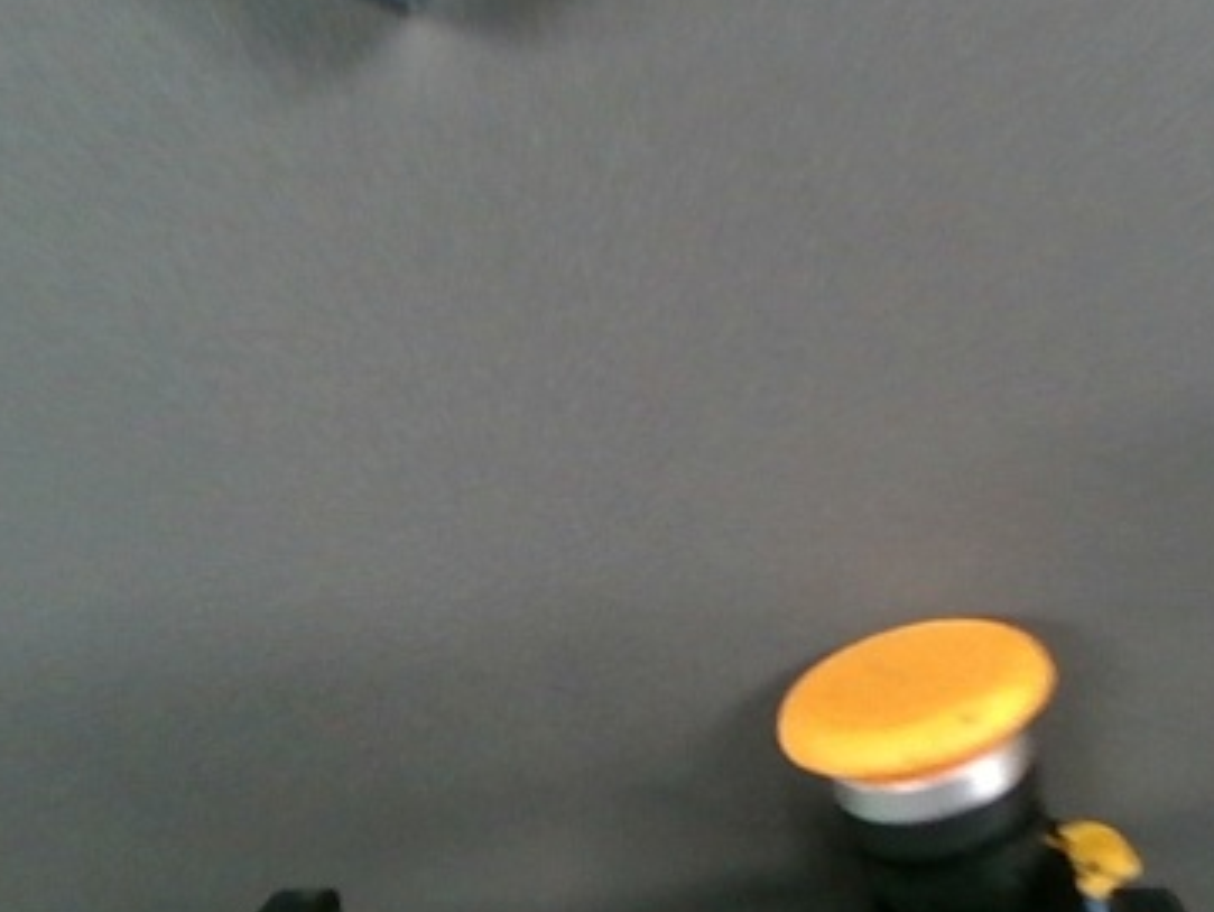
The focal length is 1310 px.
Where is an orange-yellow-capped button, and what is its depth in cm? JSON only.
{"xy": [906, 705], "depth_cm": 18.0}
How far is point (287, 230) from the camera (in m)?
0.186
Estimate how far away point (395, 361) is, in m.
0.190
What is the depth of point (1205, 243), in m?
0.188
